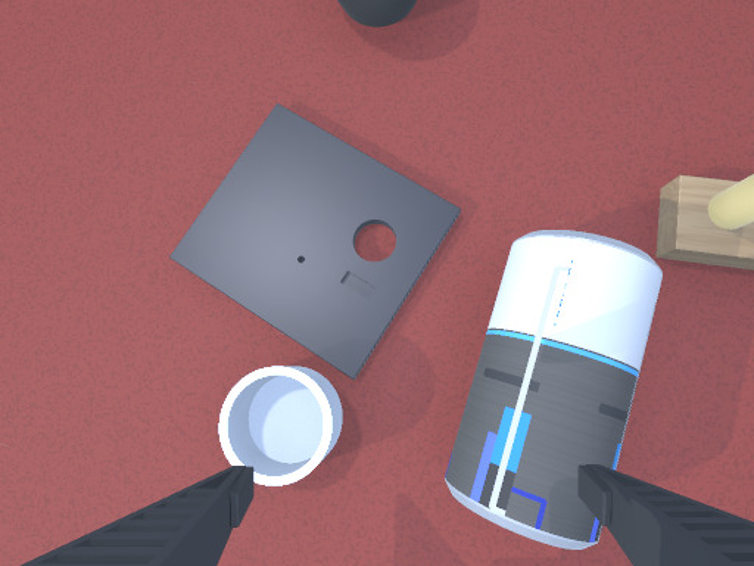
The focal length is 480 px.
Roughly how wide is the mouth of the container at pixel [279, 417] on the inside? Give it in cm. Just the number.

5

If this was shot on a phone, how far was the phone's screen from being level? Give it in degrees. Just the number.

10

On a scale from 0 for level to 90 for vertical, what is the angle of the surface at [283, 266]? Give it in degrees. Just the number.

0

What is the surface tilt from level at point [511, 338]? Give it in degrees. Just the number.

51

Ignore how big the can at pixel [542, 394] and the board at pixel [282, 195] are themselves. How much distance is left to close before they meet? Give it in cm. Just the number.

4

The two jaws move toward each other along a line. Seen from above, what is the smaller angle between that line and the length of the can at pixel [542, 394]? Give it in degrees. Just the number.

72

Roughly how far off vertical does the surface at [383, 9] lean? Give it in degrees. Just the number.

12

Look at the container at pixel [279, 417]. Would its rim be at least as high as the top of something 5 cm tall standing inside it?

no

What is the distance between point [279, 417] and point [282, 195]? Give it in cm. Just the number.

12

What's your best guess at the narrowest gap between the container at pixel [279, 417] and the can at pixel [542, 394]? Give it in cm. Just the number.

5

